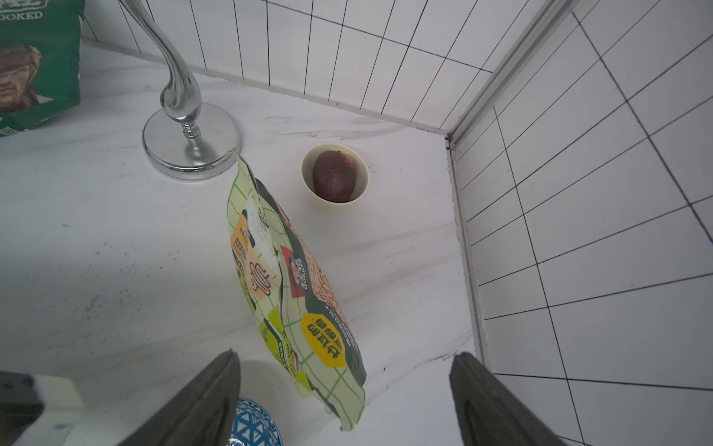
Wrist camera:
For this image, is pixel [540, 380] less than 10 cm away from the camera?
No.
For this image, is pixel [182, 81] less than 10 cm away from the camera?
No.
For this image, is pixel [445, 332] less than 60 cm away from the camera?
Yes.
